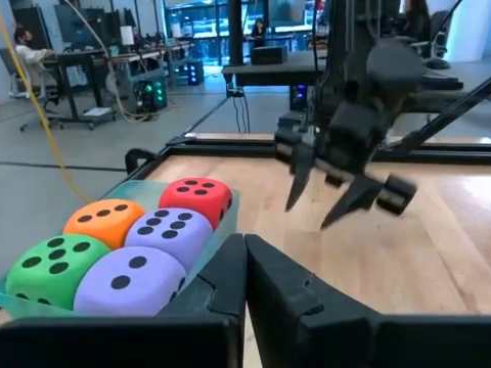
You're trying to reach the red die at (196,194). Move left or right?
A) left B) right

A

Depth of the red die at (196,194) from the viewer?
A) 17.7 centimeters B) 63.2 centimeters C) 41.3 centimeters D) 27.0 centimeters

C

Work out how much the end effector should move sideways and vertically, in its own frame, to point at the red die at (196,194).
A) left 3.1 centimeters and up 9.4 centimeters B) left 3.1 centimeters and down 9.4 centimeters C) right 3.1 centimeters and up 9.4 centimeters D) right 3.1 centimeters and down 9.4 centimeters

B

